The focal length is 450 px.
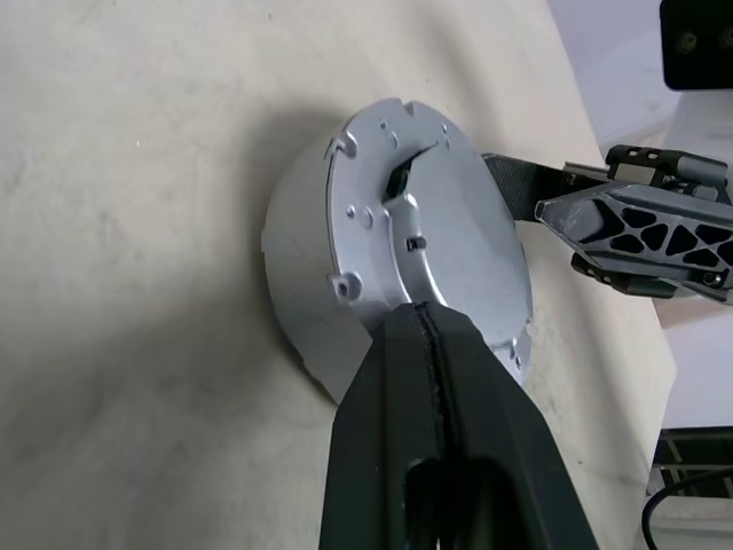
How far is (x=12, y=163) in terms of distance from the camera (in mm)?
91

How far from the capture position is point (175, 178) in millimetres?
117

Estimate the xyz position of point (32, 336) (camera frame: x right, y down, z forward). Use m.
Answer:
(-0.065, 0.012, 0.087)

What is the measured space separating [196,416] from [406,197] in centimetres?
7.2

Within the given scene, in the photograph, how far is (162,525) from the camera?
0.310 ft

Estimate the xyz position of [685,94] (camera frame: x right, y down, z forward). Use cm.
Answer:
(13.3, -7.6, 18.6)

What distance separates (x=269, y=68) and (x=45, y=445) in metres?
0.126

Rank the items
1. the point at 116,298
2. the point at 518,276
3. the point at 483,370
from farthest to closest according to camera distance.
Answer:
the point at 518,276 → the point at 116,298 → the point at 483,370

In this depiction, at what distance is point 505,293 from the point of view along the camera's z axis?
134 millimetres

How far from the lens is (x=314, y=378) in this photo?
0.429 feet

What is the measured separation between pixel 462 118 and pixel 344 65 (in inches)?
3.66

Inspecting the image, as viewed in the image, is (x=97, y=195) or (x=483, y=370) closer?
(x=483, y=370)

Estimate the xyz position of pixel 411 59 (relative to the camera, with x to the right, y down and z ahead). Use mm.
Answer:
(23, -111, 229)

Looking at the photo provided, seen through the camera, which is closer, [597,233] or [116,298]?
[116,298]

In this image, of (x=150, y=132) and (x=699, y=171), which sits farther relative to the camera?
(x=699, y=171)

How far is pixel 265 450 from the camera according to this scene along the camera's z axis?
115 millimetres

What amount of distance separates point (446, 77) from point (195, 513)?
0.240m

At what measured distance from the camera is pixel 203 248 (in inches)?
4.58

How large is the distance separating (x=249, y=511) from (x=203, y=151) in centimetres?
9.4

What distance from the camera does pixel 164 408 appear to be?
0.100 m

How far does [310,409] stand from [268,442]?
1.6 centimetres

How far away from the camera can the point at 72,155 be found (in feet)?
0.328

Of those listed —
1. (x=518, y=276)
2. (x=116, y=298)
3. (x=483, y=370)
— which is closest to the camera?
(x=483, y=370)
